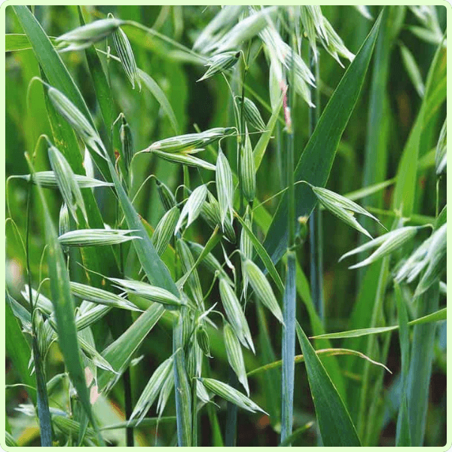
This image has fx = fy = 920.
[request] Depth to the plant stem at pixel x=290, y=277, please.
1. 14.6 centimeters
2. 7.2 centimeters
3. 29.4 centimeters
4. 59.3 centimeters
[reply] 3
